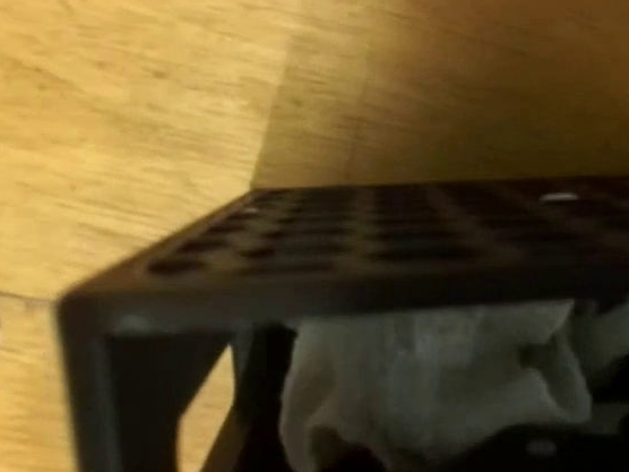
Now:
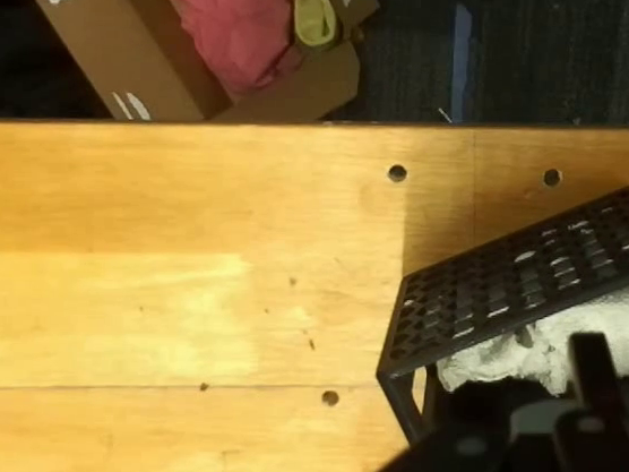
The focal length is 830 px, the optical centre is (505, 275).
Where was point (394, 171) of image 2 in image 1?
out of view
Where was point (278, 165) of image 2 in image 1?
out of view
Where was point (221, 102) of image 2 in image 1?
hidden
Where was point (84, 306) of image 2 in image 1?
out of view
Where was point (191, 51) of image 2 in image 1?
out of view
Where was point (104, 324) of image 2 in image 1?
out of view
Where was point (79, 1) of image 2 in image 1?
out of view
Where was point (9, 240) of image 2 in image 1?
out of view
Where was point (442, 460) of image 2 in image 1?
on the gripper
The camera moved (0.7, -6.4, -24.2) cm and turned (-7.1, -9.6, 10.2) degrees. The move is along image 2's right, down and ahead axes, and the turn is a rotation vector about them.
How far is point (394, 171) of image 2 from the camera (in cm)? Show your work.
Match in image 1: out of view, so can't triangulate
Estimated depth ≈ 42.8 cm
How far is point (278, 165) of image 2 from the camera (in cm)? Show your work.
Match in image 1: out of view, so can't triangulate
Estimated depth ≈ 42.4 cm
